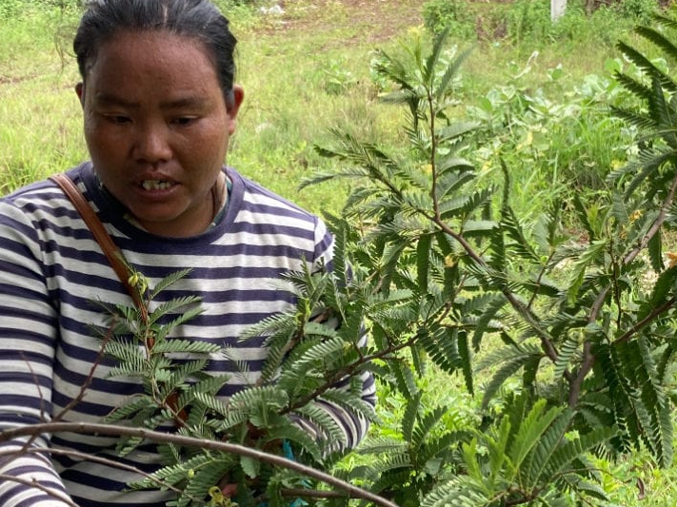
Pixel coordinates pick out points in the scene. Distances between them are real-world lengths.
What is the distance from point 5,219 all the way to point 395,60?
0.61 metres

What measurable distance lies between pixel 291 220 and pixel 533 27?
783 cm

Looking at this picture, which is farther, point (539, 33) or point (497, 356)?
point (539, 33)

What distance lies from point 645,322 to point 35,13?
1034 cm

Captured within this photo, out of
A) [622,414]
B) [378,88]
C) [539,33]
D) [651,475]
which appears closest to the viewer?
[622,414]

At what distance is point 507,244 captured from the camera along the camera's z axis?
148 centimetres

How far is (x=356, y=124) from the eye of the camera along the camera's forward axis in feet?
21.3

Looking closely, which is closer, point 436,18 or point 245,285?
point 245,285

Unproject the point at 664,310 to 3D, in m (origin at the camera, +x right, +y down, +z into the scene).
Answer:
(0.40, 0.07, 1.26)

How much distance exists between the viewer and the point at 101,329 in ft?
4.96

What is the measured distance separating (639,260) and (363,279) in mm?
415

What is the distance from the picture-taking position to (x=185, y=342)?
148cm

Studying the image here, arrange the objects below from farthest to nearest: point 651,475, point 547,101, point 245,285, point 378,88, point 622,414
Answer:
point 378,88
point 547,101
point 651,475
point 245,285
point 622,414

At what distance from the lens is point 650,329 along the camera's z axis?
1311 mm

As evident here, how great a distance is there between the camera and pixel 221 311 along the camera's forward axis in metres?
1.62

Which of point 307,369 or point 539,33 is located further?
point 539,33

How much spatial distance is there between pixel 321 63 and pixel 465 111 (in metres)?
2.45

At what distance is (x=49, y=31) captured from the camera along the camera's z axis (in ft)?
32.9

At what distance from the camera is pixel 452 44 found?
8.50m

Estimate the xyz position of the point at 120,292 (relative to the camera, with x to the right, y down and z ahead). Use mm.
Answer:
(-320, 58, 1548)

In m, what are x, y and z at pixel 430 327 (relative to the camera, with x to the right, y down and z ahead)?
(0.13, 0.10, 1.45)

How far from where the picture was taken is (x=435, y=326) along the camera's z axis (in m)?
1.45

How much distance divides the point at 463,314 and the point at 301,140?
4.85m
